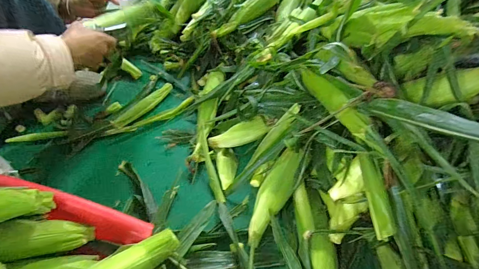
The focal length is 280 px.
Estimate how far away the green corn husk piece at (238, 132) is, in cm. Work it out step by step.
Opposite edges: (209, 145), (266, 124)
Actual span ≈ 14.1 cm
Apparent span = √((266 − 209)² + (145 − 124)²) = 61 px
Depth = focal length × actual span / apparent span = 280 × 14.1 / 61 = 64.7 cm
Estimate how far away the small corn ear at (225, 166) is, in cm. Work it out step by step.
Opposite edges: (219, 149), (227, 188)
Actual span ≈ 9.2 cm
Apparent span = √((227 − 219)² + (188 − 149)²) = 40 px
Depth = focal length × actual span / apparent span = 280 × 9.2 / 40 = 64.4 cm
